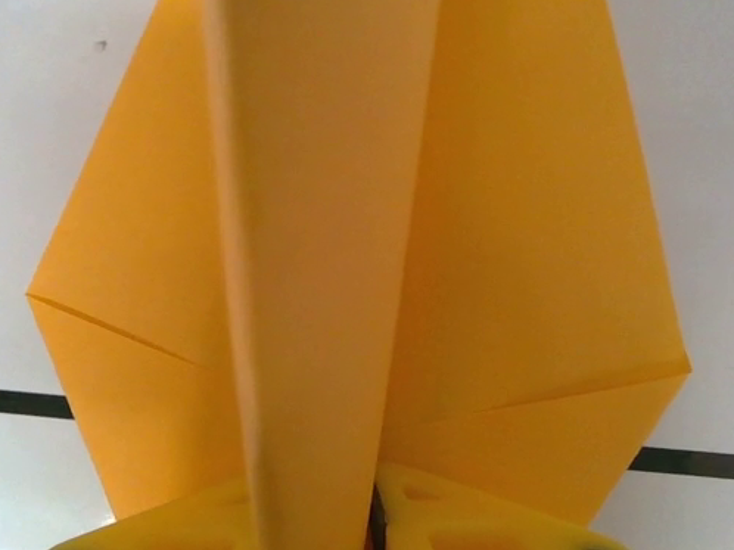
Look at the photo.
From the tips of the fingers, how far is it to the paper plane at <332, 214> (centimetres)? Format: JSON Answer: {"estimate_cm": 5.4}
